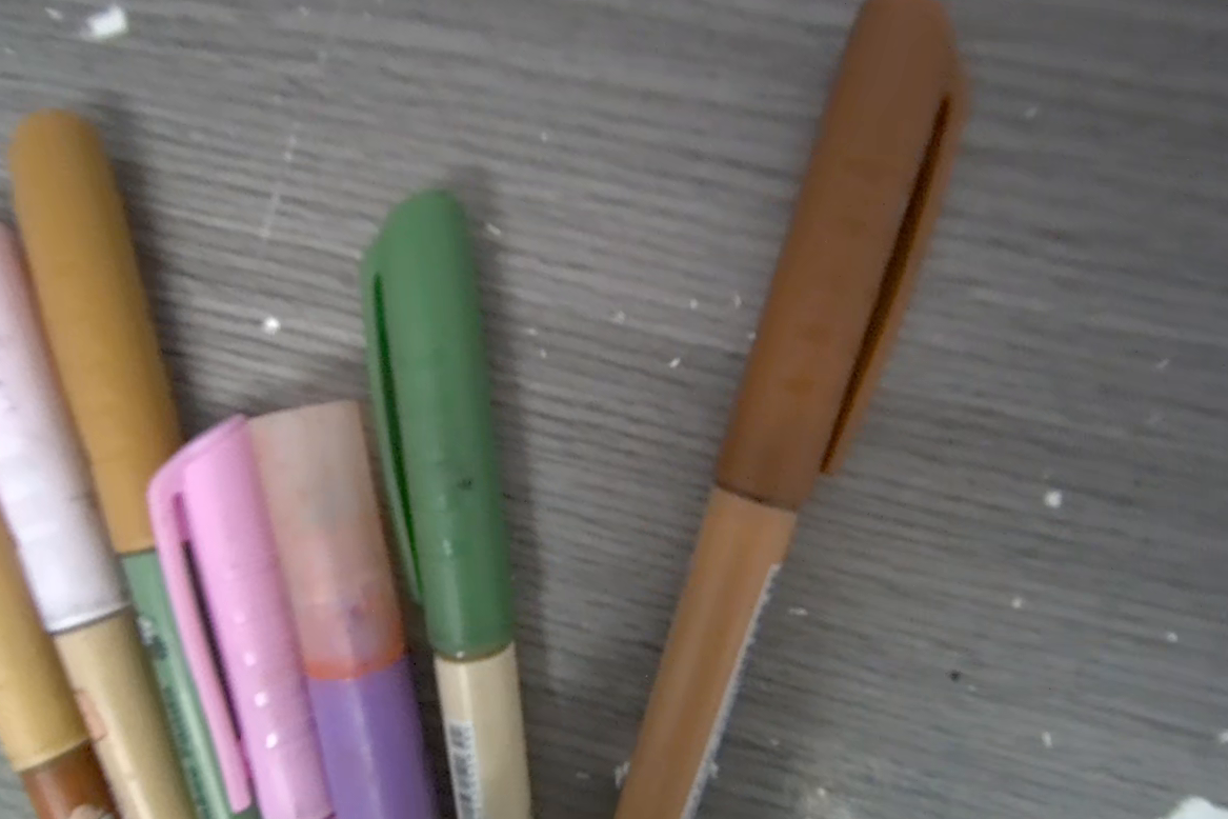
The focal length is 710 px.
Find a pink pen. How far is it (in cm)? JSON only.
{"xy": [205, 498], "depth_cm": 9.7}
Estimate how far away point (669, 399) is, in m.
0.10
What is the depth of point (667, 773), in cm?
9.5
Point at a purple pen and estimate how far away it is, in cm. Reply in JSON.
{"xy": [324, 516], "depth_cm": 9.8}
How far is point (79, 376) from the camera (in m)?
0.10
